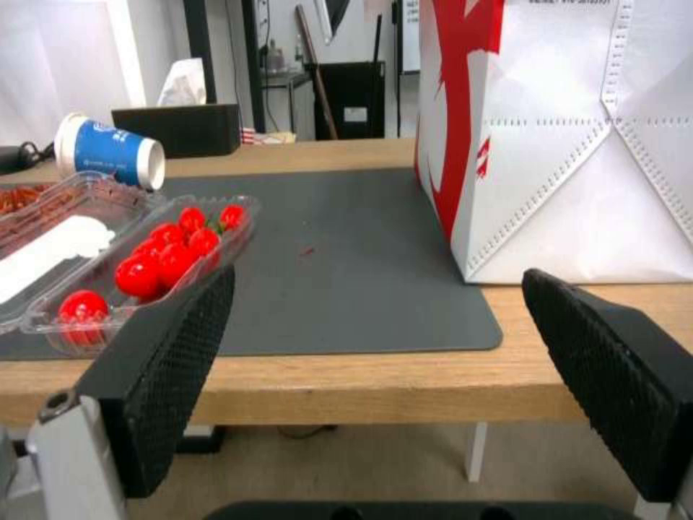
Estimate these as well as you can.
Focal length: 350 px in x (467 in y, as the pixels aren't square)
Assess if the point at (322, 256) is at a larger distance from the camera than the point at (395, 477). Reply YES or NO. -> NO
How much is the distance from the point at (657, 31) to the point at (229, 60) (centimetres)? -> 127.4 cm
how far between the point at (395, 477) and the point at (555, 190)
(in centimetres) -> 103.5 cm
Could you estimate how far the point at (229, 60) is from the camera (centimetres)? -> 125.0 cm
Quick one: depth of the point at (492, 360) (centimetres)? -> 21.1 cm
